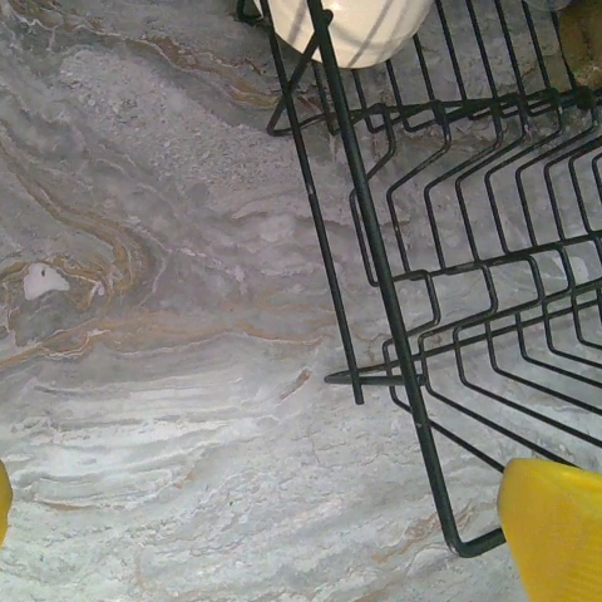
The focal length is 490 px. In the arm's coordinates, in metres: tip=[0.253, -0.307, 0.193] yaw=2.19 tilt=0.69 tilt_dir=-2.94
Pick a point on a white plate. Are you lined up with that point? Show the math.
White plate: pixel (370, 30)
Going straight down, the gripper lands at: (147, 422)
Error right in the image ≈ 0.102 m
Error up in the image ≈ 0.205 m
Image right, in the arm's axes = (cos(yaw), sin(yaw)) = (cos(2.19), sin(2.19)) = (-0.580, 0.814)
Image up, in the arm's axes = (-sin(yaw), cos(yaw)) = (-0.814, -0.580)
Move = error right · image right + error up · image up = 0.102 · (-0.580, 0.814) + 0.205 · (-0.814, -0.580) = (-0.226, -0.036) m
Target = tip + move = (0.253, -0.307) + (-0.226, -0.036) = (0.027, -0.343) m
Distance to move = √((-0.226)² + (-0.036)²) = 0.229 m
Lined up (within 0.02 m)? 0.229 ≥ 0.02, so no
